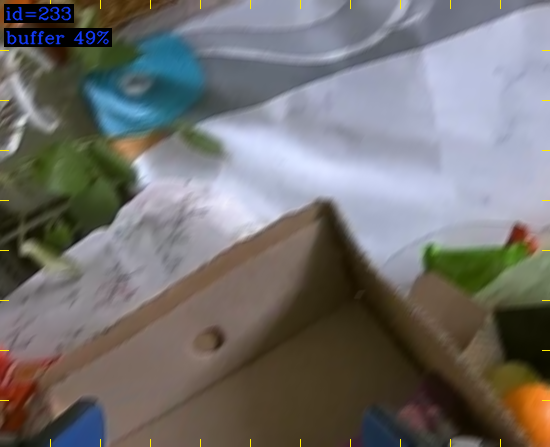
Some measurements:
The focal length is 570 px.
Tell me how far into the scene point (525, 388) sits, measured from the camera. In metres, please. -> About 0.409 meters
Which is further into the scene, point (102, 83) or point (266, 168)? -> Point (266, 168)
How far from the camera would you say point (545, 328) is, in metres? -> About 0.452 meters
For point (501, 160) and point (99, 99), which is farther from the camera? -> Point (501, 160)
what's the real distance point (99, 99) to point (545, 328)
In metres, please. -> About 0.436 meters
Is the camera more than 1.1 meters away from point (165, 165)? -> No
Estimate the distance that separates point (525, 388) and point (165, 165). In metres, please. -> About 0.381 meters
